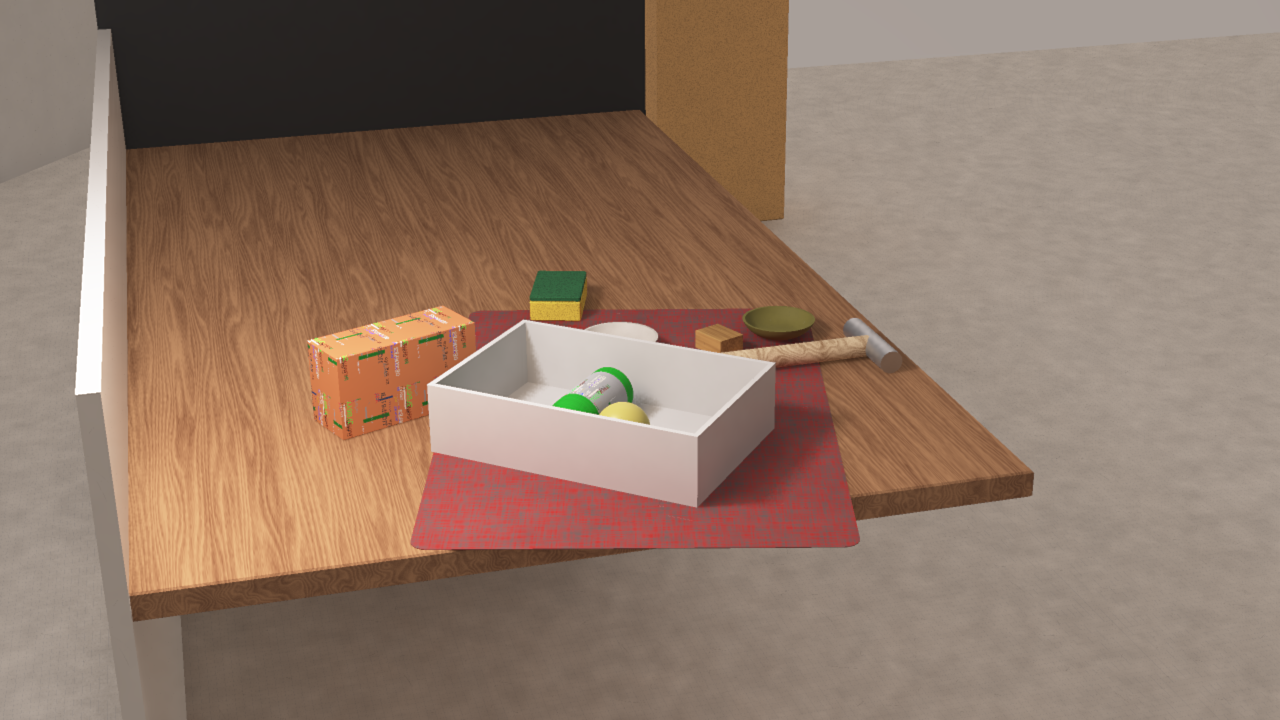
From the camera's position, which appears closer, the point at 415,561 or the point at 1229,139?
the point at 415,561

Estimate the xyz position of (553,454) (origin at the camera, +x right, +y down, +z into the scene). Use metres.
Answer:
(-0.086, 0.094, 1.746)

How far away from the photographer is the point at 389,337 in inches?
73.17

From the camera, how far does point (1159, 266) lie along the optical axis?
15.077 feet

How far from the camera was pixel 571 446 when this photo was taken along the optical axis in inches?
68.22

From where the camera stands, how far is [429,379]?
6.182ft

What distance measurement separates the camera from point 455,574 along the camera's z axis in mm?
1630

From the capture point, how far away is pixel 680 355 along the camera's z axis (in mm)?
1871

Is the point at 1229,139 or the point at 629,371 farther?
the point at 1229,139

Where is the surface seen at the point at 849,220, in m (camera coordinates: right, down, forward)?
(0.592, -0.395, 4.976)

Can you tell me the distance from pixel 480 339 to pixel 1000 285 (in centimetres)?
262.5

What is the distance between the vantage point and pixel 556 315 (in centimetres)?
214.8

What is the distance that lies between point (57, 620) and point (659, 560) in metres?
1.045

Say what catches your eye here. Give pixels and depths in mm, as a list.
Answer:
- block [718,339]: 2035 mm
- box [384,369]: 1845 mm

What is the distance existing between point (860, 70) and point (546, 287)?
184.86 inches

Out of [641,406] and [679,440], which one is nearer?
[679,440]

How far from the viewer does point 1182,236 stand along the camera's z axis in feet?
15.809

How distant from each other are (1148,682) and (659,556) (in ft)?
2.886
